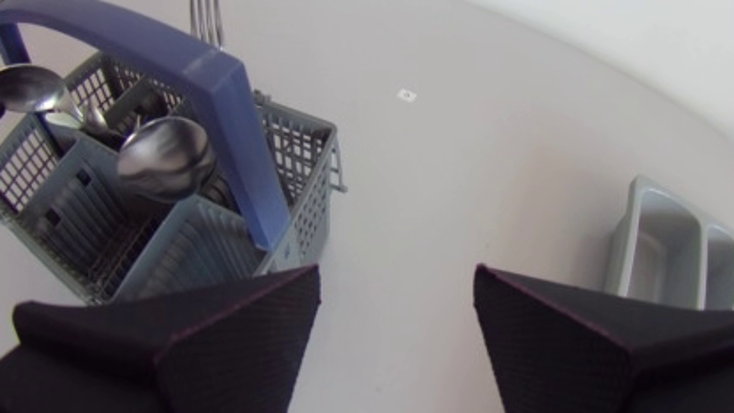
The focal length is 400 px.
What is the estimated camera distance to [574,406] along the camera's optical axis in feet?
0.200

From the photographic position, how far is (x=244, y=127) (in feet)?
0.410

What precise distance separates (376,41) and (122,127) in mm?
341

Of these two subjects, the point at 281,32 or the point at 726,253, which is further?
the point at 281,32

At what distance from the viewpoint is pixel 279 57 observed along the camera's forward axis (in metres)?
0.440

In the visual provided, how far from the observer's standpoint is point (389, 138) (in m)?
0.380

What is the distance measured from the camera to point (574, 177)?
37.1 centimetres

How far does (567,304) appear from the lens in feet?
0.231

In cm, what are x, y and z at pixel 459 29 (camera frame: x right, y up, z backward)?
(12.6, 24.5, -50.7)

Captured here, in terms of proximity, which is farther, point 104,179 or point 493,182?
point 493,182

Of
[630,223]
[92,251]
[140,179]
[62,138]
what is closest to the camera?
[140,179]

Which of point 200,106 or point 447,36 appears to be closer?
point 200,106

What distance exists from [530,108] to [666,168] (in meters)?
0.196

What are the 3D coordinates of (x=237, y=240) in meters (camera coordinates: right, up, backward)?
(-0.067, -0.018, -0.200)

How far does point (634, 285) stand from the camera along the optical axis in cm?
30.1

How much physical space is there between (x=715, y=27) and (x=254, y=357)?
66.0 centimetres

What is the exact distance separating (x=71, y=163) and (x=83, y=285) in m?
0.081

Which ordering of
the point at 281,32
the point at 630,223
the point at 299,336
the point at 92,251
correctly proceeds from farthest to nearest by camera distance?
the point at 281,32, the point at 630,223, the point at 92,251, the point at 299,336

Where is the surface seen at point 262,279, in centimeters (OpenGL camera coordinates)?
(-2.5, -1.7, -9.1)

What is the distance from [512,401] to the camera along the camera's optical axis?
9.0cm

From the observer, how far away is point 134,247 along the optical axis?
25.5 cm

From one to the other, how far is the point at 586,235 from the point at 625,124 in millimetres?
208

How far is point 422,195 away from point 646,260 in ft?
0.751
